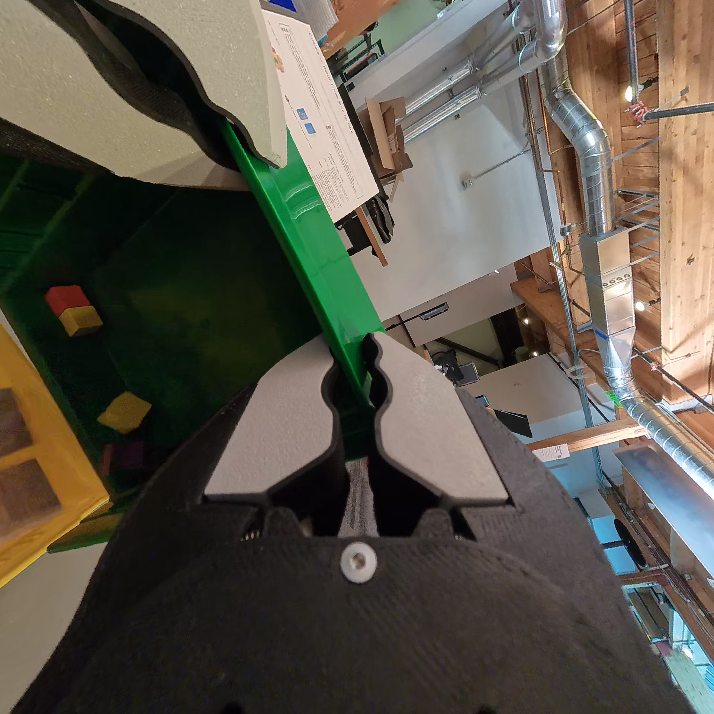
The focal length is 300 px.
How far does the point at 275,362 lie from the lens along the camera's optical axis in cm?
21.1

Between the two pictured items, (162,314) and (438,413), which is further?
(162,314)

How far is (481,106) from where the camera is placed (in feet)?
11.833

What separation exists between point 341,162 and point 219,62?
523 mm

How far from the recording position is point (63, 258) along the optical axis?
0.736ft

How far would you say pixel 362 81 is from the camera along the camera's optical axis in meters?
3.086

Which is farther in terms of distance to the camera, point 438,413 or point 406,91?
point 406,91

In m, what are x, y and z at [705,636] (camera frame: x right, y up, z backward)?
(5.252, -4.205, -4.513)

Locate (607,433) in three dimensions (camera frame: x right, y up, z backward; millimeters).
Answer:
(3167, -972, -3793)

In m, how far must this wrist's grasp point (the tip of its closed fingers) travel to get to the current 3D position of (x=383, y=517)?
0.278

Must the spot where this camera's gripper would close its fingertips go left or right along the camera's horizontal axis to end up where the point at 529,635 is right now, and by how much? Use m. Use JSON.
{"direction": "right", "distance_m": 0.024}

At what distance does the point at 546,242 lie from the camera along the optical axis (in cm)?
442.3

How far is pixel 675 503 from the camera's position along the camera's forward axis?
3242 millimetres

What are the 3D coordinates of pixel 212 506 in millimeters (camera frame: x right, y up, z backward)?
(-29, -30, -61)

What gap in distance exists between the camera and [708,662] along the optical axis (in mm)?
4544

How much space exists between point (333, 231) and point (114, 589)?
15.6 centimetres

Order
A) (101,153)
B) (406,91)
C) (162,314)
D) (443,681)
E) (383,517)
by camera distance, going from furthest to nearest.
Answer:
(406,91) > (383,517) > (162,314) > (101,153) > (443,681)

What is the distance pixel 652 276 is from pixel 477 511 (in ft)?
16.317

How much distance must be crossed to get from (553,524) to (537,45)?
3420mm

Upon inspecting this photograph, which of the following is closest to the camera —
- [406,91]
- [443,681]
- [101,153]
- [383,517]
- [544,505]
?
[443,681]

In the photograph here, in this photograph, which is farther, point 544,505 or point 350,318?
point 350,318

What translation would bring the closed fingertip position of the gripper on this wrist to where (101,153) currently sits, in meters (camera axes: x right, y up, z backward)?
(-0.071, 0.047, 0.060)

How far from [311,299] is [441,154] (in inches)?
186.61

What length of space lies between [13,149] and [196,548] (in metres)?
0.106

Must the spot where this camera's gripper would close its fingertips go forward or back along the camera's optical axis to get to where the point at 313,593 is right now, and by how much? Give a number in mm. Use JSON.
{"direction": "back", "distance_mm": 98}

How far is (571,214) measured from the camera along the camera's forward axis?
13.080 ft

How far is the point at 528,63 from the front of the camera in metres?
2.418
